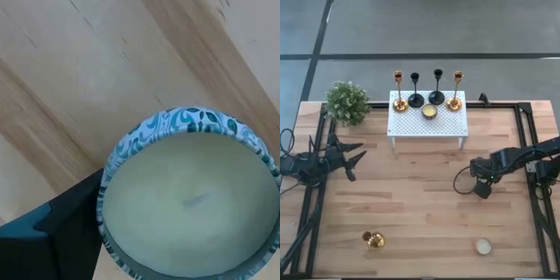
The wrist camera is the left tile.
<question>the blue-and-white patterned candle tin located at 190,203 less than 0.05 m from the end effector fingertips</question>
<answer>Yep</answer>
